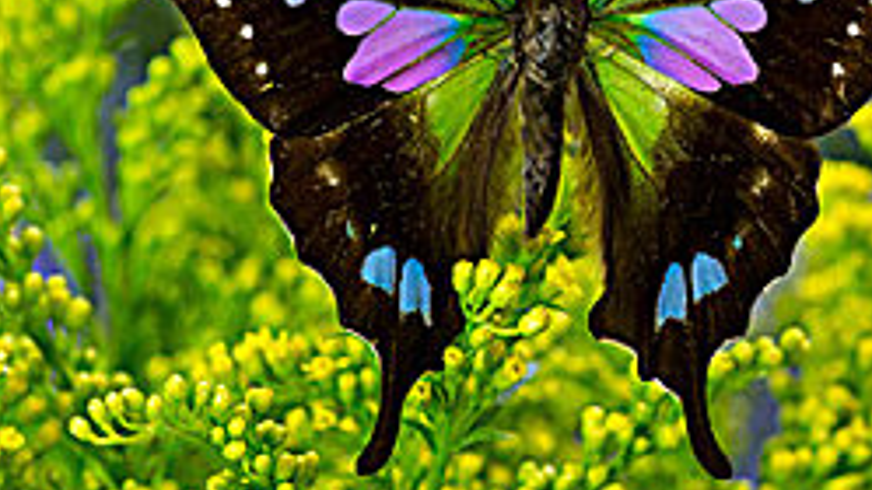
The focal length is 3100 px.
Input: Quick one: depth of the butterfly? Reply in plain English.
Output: 0.251 m.
